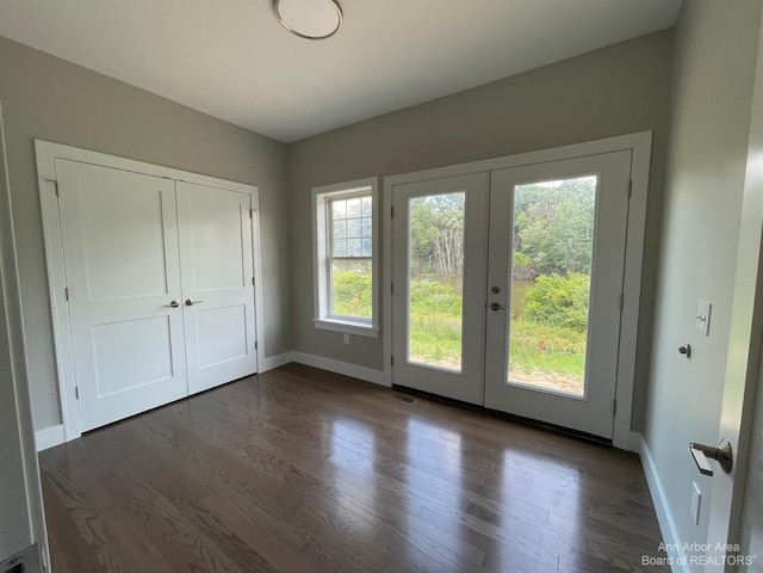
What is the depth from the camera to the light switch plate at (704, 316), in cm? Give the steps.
Edge pixels: (707, 301), (703, 334)
True size across the line of sight: about 12.8 cm
Apparent size = sqrt((707 - 703)^2 + (334 - 301)^2) = 33 px
Focal length: about 330 px
Depth = focal length * true size / apparent size = 330 * 12.8 / 33 = 128.0 cm
